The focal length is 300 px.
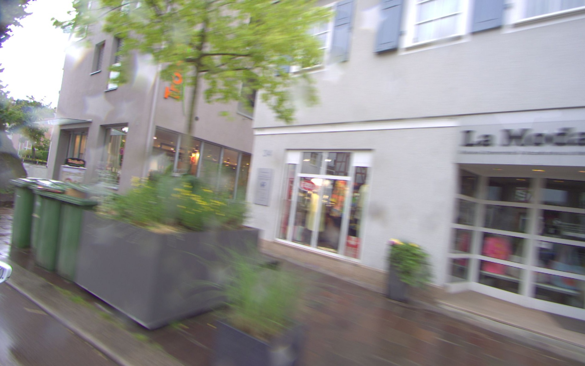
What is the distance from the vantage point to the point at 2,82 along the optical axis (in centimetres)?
990

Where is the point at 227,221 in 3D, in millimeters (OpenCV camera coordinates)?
(-726, 316, 3292)

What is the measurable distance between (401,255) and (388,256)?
854 mm

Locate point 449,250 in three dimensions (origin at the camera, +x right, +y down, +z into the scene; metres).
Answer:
(2.53, 0.92, 4.89)

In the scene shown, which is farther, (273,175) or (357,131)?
(273,175)

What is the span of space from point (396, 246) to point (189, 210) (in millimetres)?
3228

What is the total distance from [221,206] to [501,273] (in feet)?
17.8

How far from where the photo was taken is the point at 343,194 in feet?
22.0

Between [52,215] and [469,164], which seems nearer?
[52,215]

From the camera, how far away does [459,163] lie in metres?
4.86

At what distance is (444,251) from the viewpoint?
16.0 feet

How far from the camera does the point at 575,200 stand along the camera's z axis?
1055 centimetres

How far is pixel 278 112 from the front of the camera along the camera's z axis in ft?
14.9

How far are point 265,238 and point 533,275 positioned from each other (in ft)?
17.4

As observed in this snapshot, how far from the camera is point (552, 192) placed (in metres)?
10.9

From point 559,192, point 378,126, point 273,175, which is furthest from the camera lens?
point 559,192

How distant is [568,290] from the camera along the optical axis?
16.5ft

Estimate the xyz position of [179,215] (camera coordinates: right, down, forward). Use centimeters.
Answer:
(-119, 24, 311)

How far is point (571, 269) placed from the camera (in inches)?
199

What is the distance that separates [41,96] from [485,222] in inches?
2384

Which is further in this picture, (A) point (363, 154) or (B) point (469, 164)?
(A) point (363, 154)

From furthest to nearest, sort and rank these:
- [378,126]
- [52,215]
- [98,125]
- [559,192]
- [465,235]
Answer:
[98,125] > [559,192] > [465,235] > [378,126] > [52,215]

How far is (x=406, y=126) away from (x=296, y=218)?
370cm
